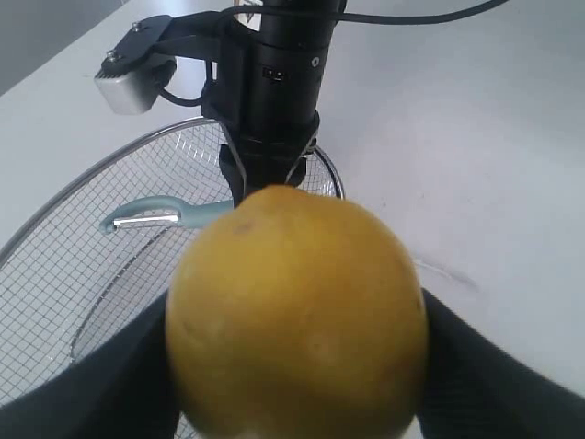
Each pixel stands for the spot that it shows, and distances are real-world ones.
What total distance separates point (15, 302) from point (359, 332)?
1.069 feet

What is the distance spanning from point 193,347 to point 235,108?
194 millimetres

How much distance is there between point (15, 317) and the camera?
1.083 ft

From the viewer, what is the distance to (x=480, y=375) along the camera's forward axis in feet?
0.254

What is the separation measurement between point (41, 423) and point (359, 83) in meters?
0.467

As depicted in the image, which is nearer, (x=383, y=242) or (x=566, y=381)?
(x=383, y=242)

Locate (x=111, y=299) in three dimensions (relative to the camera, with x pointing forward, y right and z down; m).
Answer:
(0.345, -0.136, 0.060)

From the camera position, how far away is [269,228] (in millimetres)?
92

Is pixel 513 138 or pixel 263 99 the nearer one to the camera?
pixel 263 99

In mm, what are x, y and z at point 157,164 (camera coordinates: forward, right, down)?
(370, -110, -45)

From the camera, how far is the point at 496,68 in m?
0.468

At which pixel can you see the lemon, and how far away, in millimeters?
(296,316), 82 millimeters

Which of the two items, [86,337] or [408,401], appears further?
[86,337]

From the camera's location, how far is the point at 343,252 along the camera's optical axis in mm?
90

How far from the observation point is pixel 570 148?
0.391m

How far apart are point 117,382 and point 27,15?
65.5cm

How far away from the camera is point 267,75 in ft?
0.791

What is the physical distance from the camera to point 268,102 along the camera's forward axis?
0.252 meters
